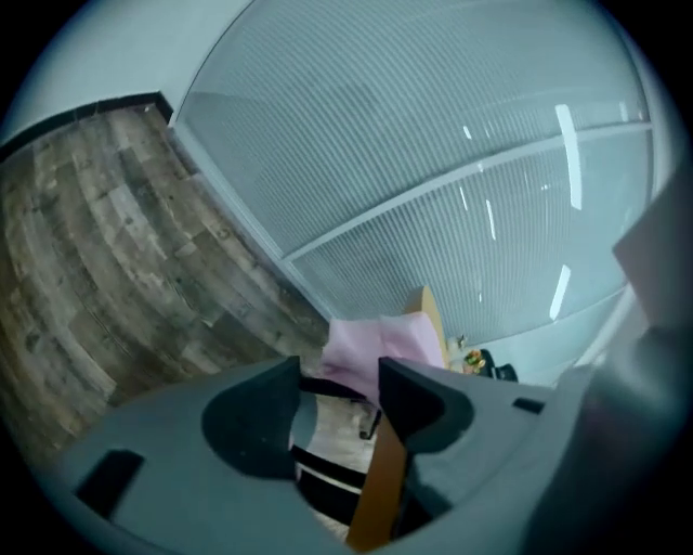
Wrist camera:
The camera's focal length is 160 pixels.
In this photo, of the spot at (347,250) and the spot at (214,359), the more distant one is the spot at (347,250).
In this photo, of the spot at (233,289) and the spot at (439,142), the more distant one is the spot at (233,289).
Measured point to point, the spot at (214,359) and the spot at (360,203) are 79.6cm apart.
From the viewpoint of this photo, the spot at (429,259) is 66.5cm away.
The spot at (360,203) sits 58.6cm from the camera.
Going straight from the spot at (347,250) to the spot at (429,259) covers 37.2cm.
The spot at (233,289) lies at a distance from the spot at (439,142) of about 93.6cm.
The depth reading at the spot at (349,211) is 61.8cm.
